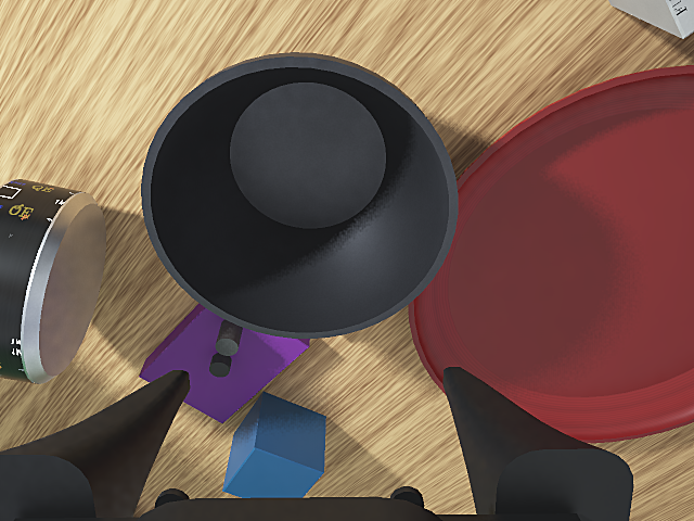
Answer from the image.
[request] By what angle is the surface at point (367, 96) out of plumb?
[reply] approximately 29°
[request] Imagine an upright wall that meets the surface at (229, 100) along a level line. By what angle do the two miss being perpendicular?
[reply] approximately 63°
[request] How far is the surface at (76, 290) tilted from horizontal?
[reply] approximately 90°
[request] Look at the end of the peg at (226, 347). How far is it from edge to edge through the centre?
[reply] approximately 0.011 m
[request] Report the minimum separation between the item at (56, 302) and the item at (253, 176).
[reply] approximately 0.035 m
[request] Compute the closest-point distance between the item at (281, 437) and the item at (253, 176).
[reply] approximately 0.096 m
